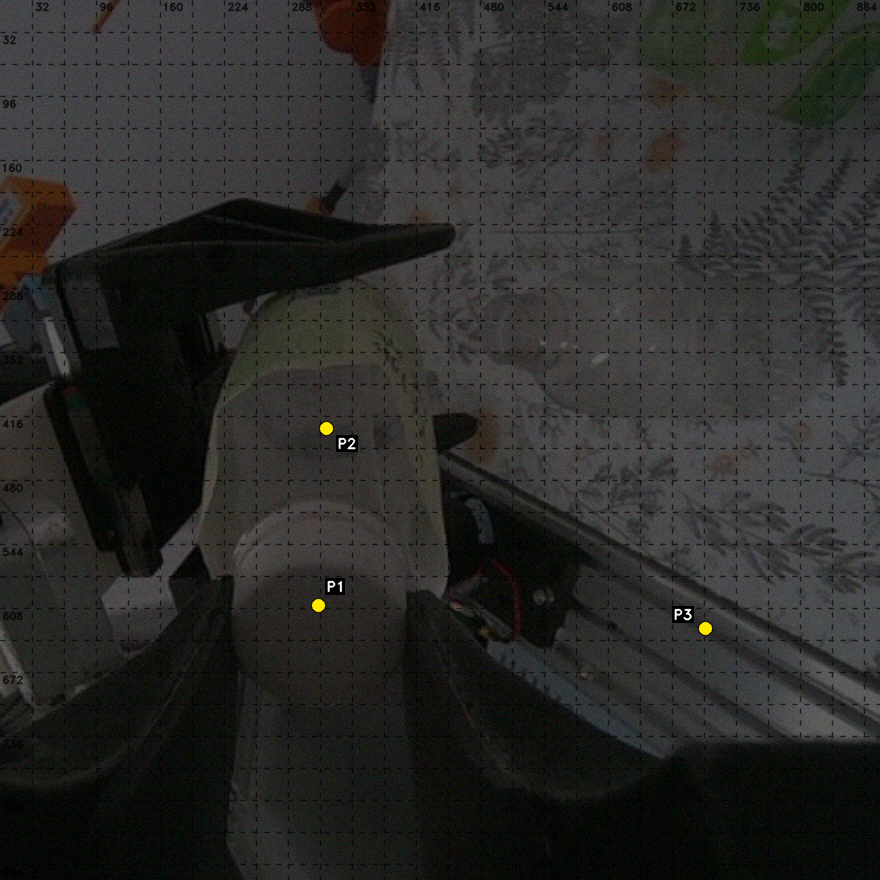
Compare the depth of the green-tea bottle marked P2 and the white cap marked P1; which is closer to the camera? the white cap
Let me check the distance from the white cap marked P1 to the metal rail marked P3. about 34.6 cm
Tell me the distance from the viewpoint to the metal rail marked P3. about 42.0 cm
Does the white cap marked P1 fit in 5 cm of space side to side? yes
